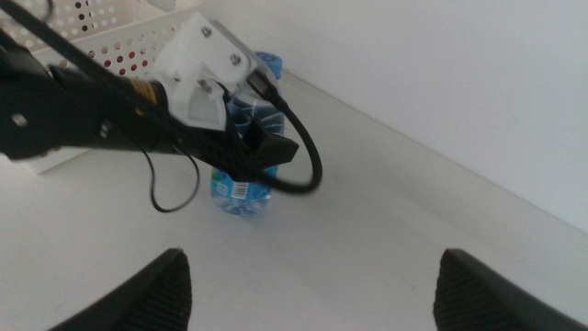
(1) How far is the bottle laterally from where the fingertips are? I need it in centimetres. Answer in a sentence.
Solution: The TCP must translate sideways to align with the bottle, by 6.0 centimeters to the left.
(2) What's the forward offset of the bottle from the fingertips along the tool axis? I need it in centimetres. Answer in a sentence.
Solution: Counting only the direction the gripper points, the bottle is ahead of the jaw tips by 28.0 centimeters.
